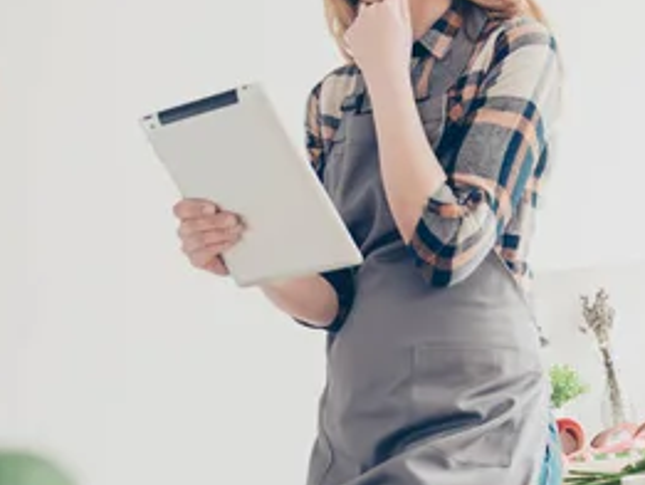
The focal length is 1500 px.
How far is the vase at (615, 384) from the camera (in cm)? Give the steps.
Edge pixels: (606, 344), (621, 424)
Actual size: about 15.9 cm
Size in pixels = sqrt((621 - 606)^2 + (424 - 344)^2) = 81 px
Depth = focal length * actual size / size in pixels = 1500 * 15.9 / 81 = 294.4 cm
